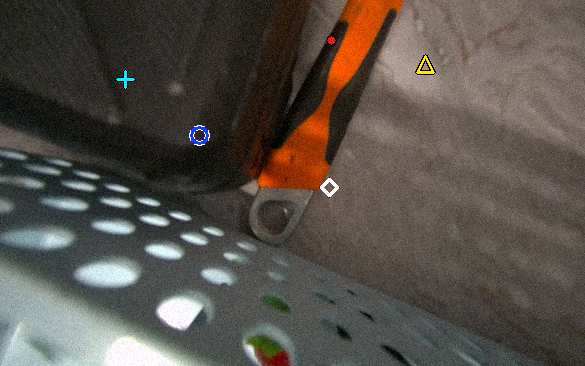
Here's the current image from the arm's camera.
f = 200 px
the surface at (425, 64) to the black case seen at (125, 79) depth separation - 6.2 cm.
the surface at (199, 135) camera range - 4.5 cm.
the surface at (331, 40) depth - 9.2 cm.
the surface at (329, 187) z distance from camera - 10.3 cm.
